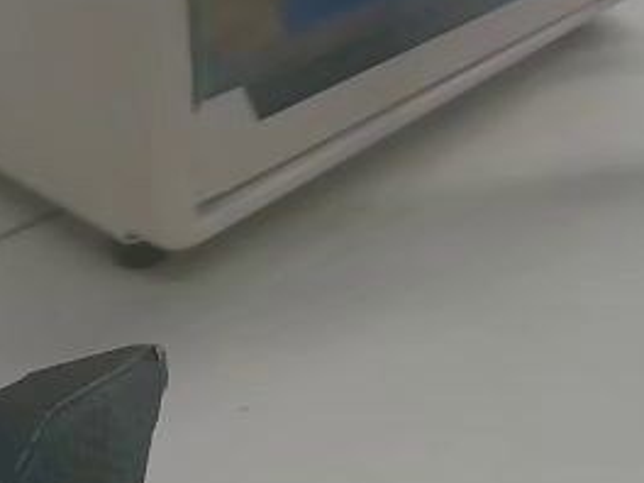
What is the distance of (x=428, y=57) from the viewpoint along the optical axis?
34.9cm

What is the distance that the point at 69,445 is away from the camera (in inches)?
3.05

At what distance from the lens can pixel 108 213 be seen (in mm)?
284

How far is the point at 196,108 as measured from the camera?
0.261 meters

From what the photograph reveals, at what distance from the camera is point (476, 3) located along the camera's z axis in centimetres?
36.2

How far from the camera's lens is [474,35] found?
0.369 m

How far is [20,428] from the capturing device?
7.4cm

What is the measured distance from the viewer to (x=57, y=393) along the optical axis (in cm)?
8.0
